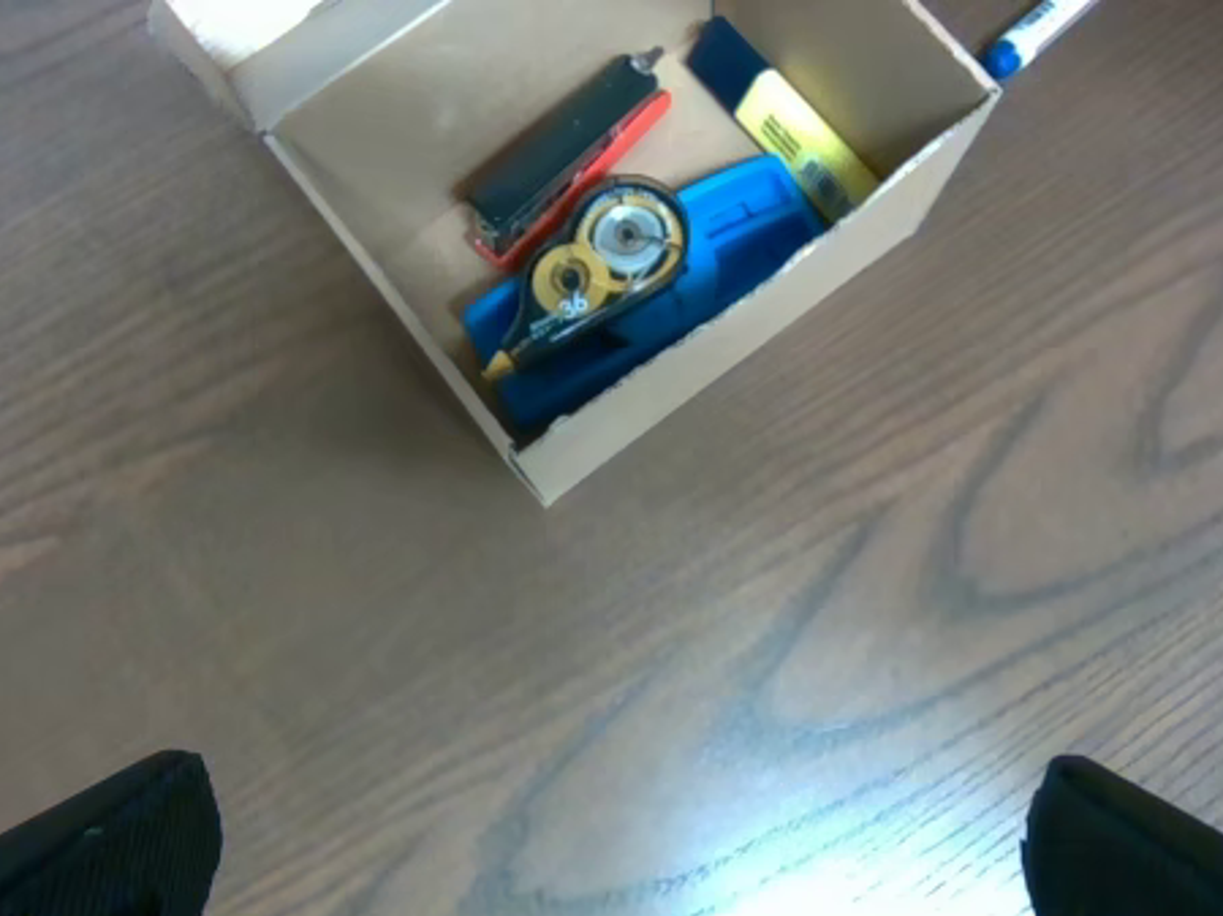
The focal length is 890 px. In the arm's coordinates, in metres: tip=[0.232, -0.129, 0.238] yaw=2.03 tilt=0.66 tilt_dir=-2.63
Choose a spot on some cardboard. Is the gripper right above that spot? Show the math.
Cardboard: at (384, 91)
Going straight down, the gripper lands at: (631, 709)
Gap right in the picture ≈ -0.085 m
Gap up in the picture ≈ 0.209 m
Picture right, in the arm's axes = (cos(yaw), sin(yaw)) = (cos(2.03), sin(2.03)) = (-0.443, 0.896)
Picture up, in the arm's axes = (-sin(yaw), cos(yaw)) = (-0.896, -0.443)
Move = gap right · picture right + gap up · picture up = -0.085 · (-0.443, 0.896) + 0.209 · (-0.896, -0.443) = (-0.150, -0.169) m
Goal = tip + move = (0.232, -0.129) + (-0.150, -0.169) = (0.082, -0.298) m
Distance to move = √((-0.150)² + (-0.169)²) = 0.226 m
Lined up (within 0.02 m)? 0.226 ≥ 0.02, so no
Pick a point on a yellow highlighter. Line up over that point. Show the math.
Yellow highlighter: at (773, 110)
Going straight down, the gripper lands at: (631, 709)
Gap right in the picture ≈ 0.057 m
Gap up in the picture ≈ 0.239 m
Picture right, in the arm's axes = (cos(yaw), sin(yaw)) = (cos(2.03), sin(2.03)) = (-0.443, 0.896)
Picture up, in the arm's axes = (-sin(yaw), cos(yaw)) = (-0.896, -0.443)
Move = gap right · picture right + gap up · picture up = 0.057 · (-0.443, 0.896) + 0.239 · (-0.896, -0.443) = (-0.239, -0.055) m
Goal = tip + move = (0.232, -0.129) + (-0.239, -0.055) = (-0.007, -0.184) m
Distance to move = √((-0.239)² + (-0.055)²) = 0.245 m
Already lined up (within 0.02 m)? 0.245 ≥ 0.02, so no
